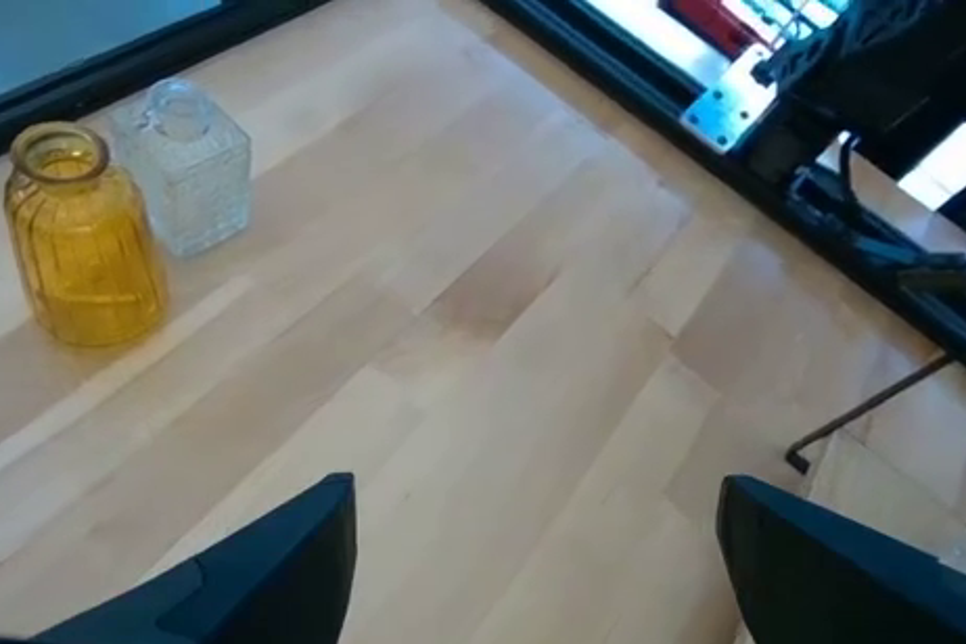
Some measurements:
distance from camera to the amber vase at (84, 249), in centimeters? 30.1 cm.
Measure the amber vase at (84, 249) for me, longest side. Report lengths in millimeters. 110 mm.
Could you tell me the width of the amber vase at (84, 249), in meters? 0.059 m.
